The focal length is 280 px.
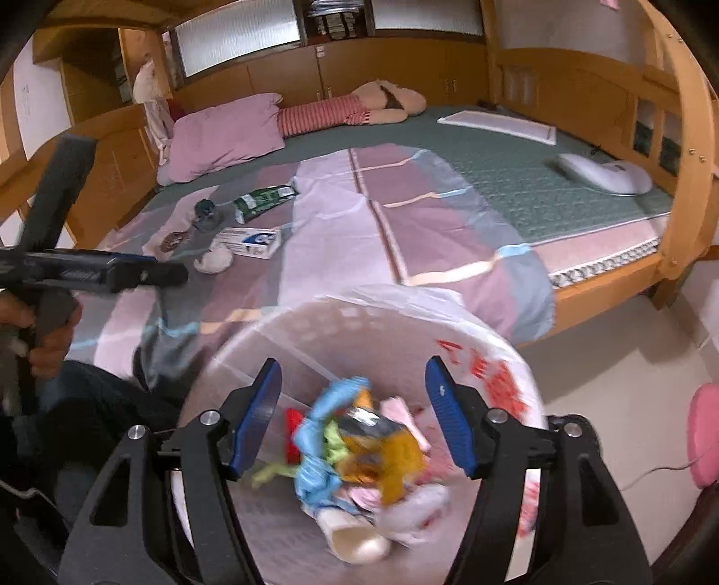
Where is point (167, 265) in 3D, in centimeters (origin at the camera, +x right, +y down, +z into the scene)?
(-13.1, -1.8, 15.8)

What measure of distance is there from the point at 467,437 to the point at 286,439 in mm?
268

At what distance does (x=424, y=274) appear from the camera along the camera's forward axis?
1.089 feet

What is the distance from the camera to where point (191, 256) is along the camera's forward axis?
1.502 ft

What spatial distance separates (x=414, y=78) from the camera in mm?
1242

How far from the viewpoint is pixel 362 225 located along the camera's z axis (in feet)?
1.404

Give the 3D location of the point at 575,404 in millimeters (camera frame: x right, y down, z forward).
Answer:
(535, 276, 477)

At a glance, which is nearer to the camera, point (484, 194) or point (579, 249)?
point (579, 249)

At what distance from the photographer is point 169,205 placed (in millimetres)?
730

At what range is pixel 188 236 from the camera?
525mm

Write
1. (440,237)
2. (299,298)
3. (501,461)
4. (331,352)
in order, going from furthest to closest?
(440,237) > (299,298) > (331,352) > (501,461)

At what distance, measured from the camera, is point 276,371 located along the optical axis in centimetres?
11.4

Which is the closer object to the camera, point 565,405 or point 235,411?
point 235,411

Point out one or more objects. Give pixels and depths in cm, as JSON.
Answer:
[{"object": "bin", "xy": [494, 360], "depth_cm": 17.3}, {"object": "bed", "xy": [517, 180], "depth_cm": 50.8}]

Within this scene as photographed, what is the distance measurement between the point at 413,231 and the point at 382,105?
3.215 feet

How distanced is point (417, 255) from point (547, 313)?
0.200 metres

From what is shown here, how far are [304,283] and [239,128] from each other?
0.949 m

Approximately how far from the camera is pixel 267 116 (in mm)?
959
